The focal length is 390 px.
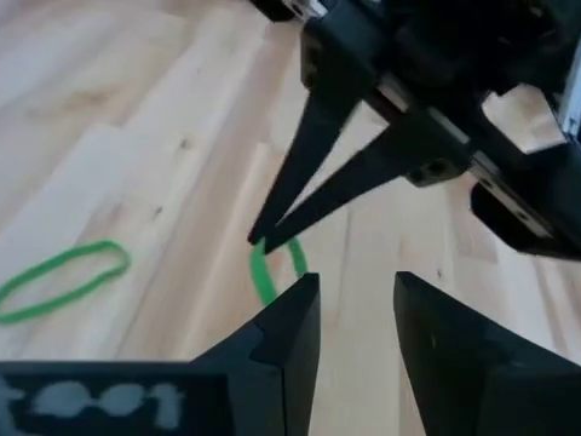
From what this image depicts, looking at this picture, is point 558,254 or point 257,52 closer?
point 558,254

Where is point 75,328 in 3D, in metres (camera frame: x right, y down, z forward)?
(-0.119, 0.062, 0.227)

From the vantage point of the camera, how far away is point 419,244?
1.031ft

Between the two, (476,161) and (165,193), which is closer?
(476,161)

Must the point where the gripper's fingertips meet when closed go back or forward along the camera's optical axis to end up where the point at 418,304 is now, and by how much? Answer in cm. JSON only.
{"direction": "back", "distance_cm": 2.5}

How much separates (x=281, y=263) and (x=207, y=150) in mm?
126

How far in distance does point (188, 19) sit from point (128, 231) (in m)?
0.324

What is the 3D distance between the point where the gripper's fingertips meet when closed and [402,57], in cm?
8.1

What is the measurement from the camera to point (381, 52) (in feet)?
0.435

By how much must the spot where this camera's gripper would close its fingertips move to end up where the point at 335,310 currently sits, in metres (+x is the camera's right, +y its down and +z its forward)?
(0.011, 0.042, 0.154)

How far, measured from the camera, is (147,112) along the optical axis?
35.9cm

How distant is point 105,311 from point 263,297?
92 millimetres

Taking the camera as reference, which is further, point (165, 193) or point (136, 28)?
point (136, 28)

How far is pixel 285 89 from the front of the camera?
427 millimetres

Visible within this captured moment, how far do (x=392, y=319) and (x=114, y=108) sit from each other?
291mm

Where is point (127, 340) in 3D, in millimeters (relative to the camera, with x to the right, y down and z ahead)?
(-91, 69, 228)

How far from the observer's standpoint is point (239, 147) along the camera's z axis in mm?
352

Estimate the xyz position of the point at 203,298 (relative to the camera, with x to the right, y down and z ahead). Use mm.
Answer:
(-54, 51, 252)

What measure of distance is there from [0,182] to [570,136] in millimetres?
613

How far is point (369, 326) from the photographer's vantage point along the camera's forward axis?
0.258 meters

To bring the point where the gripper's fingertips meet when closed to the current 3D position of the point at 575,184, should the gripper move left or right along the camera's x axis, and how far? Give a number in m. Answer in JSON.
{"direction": "right", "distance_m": 0.075}

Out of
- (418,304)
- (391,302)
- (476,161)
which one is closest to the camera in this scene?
(418,304)

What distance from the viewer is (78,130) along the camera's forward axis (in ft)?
1.077

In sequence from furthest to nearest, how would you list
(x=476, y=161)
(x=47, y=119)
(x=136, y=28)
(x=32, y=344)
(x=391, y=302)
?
(x=136, y=28)
(x=47, y=119)
(x=391, y=302)
(x=32, y=344)
(x=476, y=161)

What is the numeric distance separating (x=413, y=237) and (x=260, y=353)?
0.275 meters

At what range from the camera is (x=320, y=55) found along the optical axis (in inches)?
5.20

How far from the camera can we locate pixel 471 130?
135 millimetres
